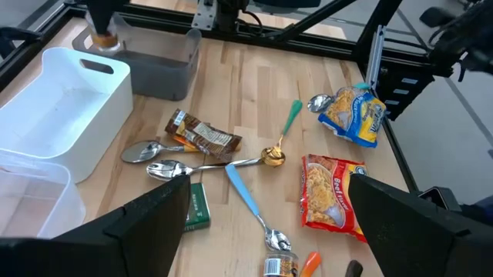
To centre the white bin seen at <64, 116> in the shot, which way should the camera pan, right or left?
Left.
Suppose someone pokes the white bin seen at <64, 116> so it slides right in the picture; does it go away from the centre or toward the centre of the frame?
Toward the centre.
